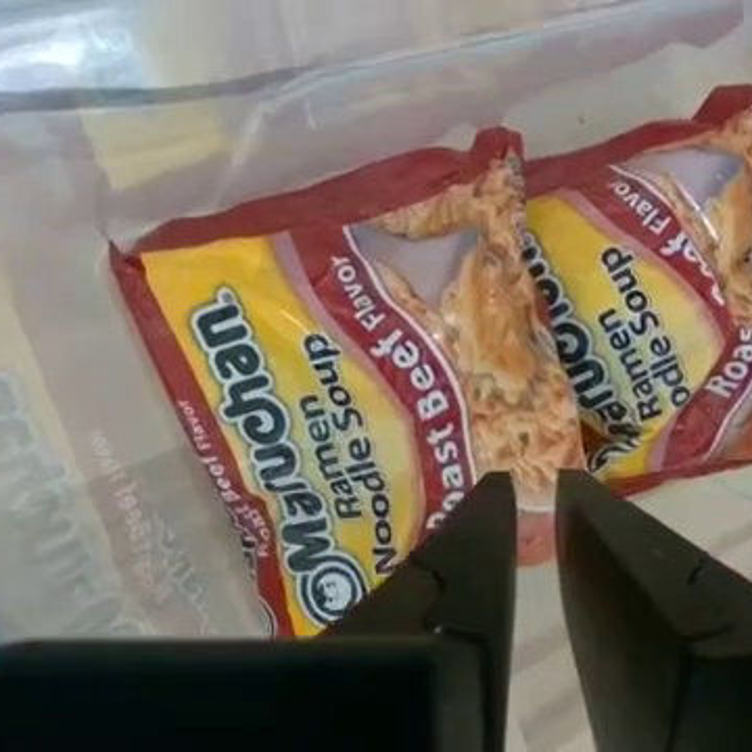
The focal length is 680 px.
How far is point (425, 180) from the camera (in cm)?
18.5
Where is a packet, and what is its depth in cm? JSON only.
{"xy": [692, 362], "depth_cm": 20.8}
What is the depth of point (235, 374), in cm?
17.7
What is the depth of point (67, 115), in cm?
18.1
